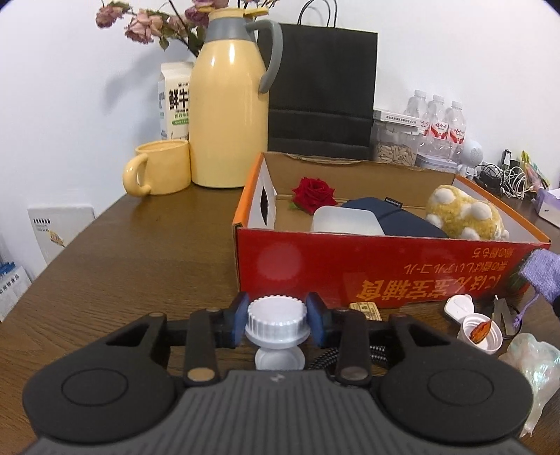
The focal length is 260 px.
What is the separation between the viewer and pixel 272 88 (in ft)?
1.580

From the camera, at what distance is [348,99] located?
48.2 cm

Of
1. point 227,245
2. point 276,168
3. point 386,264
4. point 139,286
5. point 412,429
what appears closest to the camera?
point 412,429

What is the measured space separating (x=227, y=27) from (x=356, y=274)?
40.9 cm

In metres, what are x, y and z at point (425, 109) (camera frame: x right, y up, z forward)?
(0.391, 0.331, 0.560)

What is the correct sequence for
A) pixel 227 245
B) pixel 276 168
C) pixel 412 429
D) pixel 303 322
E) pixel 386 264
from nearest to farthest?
pixel 412 429 → pixel 303 322 → pixel 386 264 → pixel 227 245 → pixel 276 168

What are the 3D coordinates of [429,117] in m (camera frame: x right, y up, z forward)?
(0.399, 0.308, 0.559)

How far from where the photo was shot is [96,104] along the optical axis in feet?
1.844

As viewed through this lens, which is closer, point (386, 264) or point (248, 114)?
point (386, 264)

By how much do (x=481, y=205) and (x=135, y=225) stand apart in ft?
1.340

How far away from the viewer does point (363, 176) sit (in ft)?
1.214

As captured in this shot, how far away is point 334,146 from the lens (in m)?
0.529

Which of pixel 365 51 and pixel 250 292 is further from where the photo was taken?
pixel 365 51

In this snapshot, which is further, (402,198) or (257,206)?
(402,198)

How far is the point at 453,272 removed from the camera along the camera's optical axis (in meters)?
0.174

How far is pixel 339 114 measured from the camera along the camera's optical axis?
49.9 cm

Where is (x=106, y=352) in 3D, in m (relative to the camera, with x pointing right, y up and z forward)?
(-0.051, -0.035, 0.059)

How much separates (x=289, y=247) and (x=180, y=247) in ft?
0.505

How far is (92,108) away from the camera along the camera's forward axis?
22.35 inches

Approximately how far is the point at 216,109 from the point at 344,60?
0.296m

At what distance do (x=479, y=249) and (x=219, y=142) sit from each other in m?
0.373

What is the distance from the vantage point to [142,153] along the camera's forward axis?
1.185 ft

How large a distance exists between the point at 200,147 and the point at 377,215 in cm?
29.2
